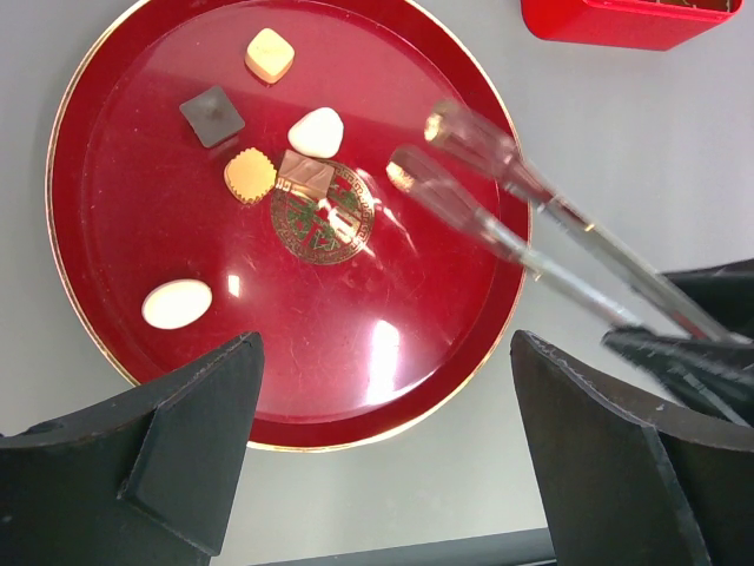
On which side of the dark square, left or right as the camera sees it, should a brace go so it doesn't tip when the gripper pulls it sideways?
right
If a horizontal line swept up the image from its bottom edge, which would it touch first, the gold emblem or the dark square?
the gold emblem
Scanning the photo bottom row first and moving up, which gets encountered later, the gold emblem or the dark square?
the dark square
